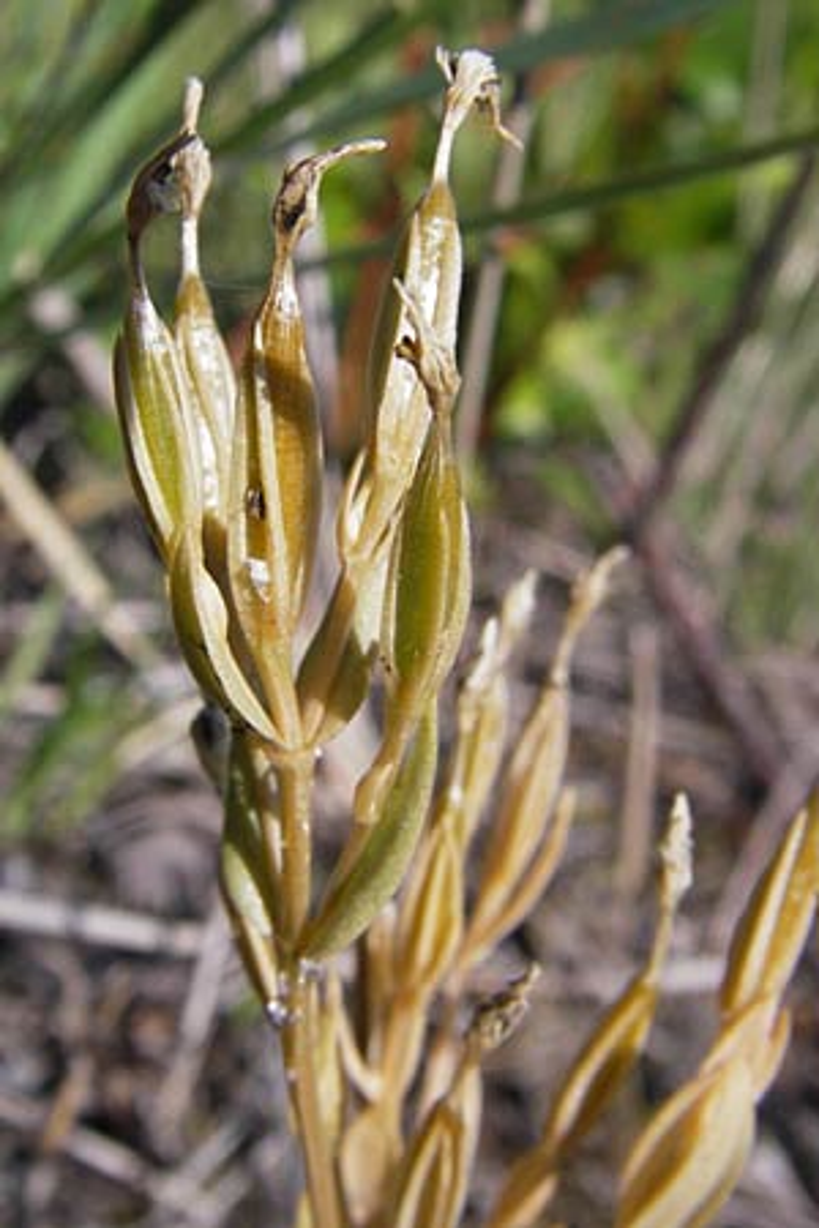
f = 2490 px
From where the picture was taken, the dry seed pod @ (x=277, y=454) is about 0.10 metres away.
The real-world length of the dry seed pod @ (x=277, y=454) comes to approximately 0.02 metres.
